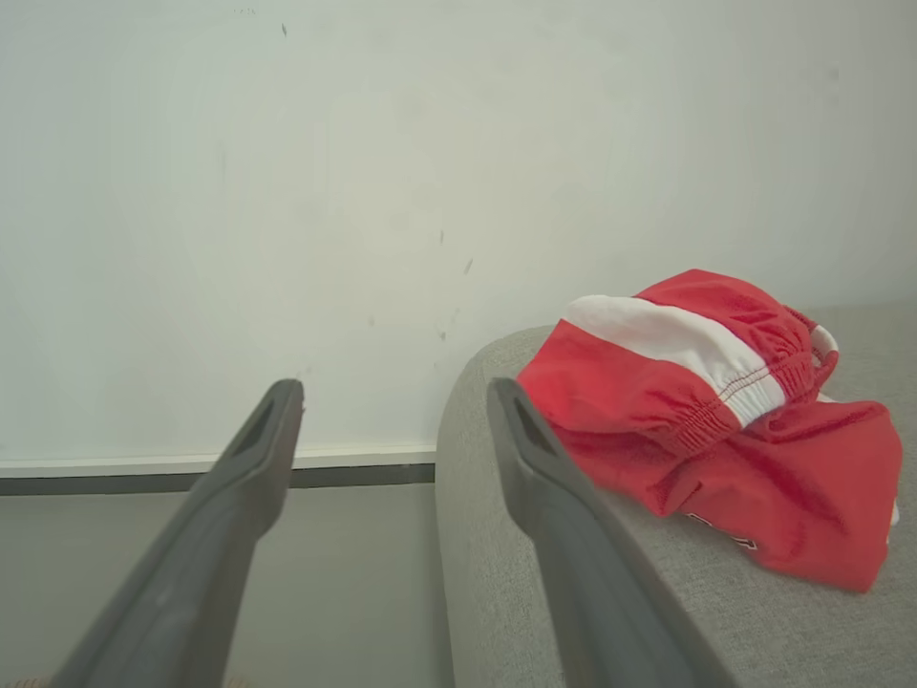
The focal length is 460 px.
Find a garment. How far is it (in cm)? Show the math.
Pixel: (675, 374)
Edges: (680, 511), (781, 305)
Size in pixels = √((781 − 680)² + (511 − 305)²) = 229 px
Physical size ≈ 10.8 cm
Depth = focal length × physical size ÷ size in pixels = 460 × 10.8 ÷ 229 = 21.7 cm
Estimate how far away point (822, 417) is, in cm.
21.4
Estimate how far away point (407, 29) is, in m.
0.425
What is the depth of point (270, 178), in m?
0.492
